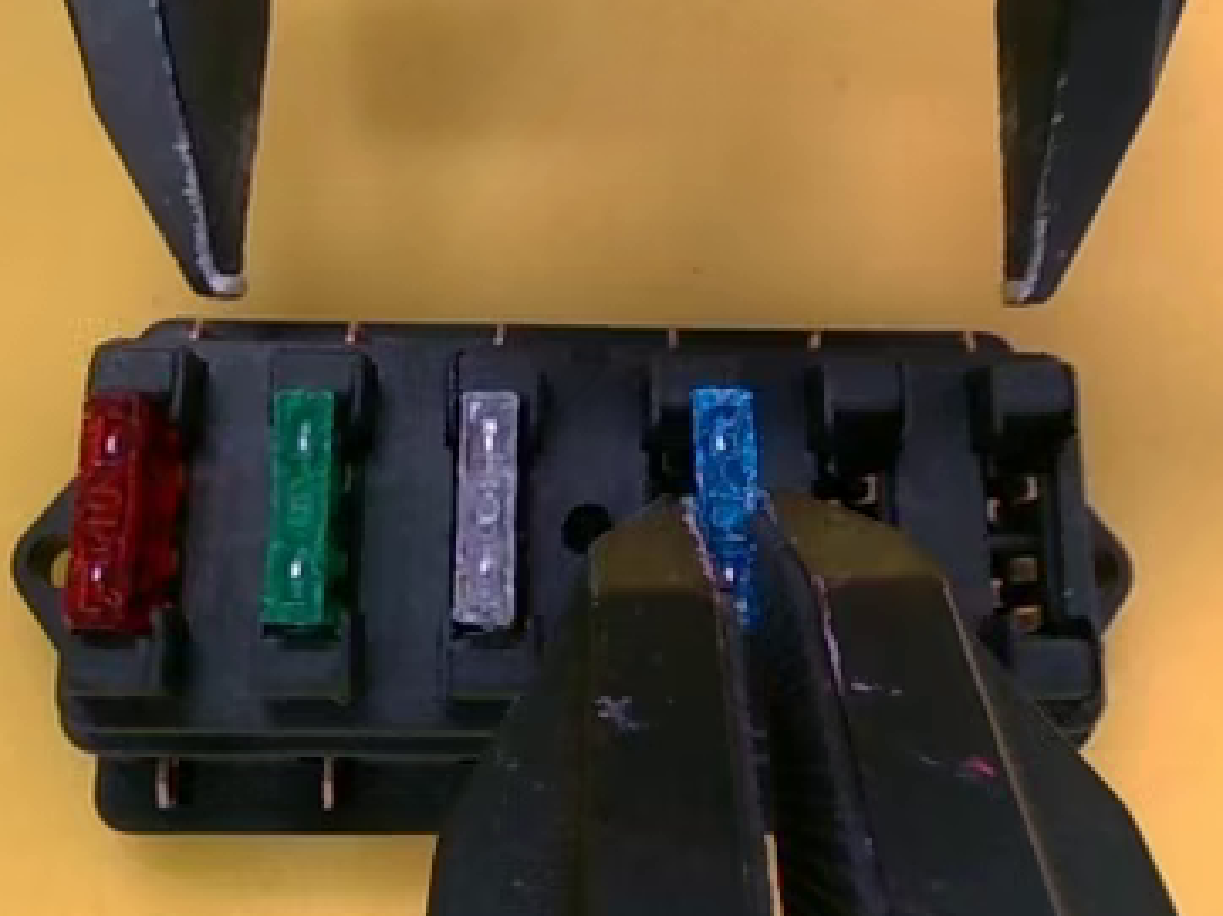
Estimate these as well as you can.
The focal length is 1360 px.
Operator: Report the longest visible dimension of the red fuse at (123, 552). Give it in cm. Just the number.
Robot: 2
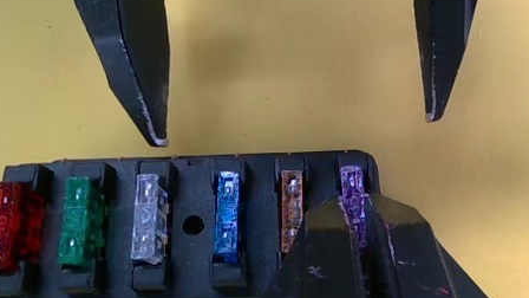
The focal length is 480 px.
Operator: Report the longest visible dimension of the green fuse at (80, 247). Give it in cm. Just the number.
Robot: 2
